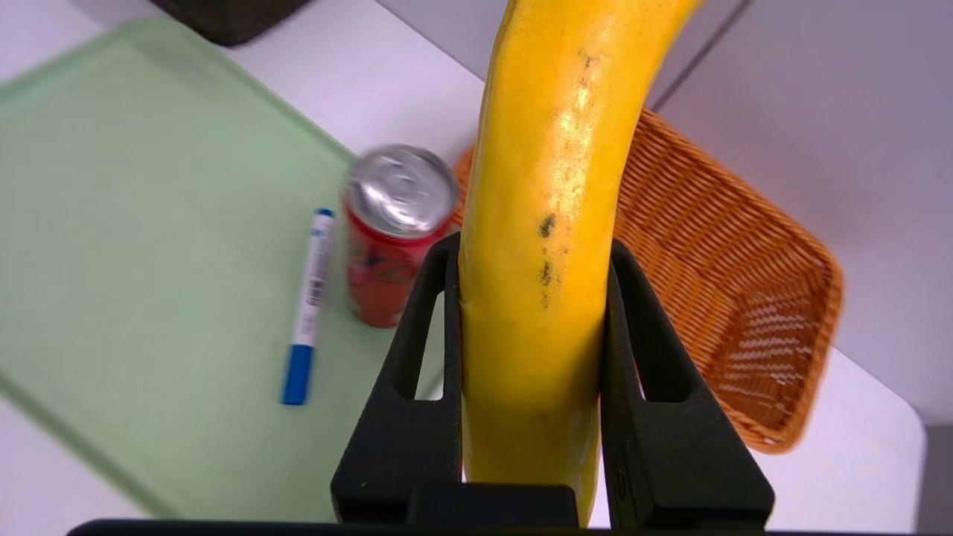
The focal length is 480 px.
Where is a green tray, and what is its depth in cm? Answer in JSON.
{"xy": [170, 173], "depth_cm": 36.2}
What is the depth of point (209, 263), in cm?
34.3
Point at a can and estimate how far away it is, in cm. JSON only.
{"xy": [398, 203], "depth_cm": 23.4}
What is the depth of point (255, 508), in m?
0.293
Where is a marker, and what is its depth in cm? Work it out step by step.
Position in the image: (322, 222)
Edge pixels: (292, 404), (325, 208)
Apparent span = sqrt((325 - 292)^2 + (404 - 208)^2) = 199 px
Real span: about 14.5 cm
Depth = focal length * real span / apparent span = 480 * 14.5 / 199 = 35.0 cm
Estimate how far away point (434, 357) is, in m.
0.357
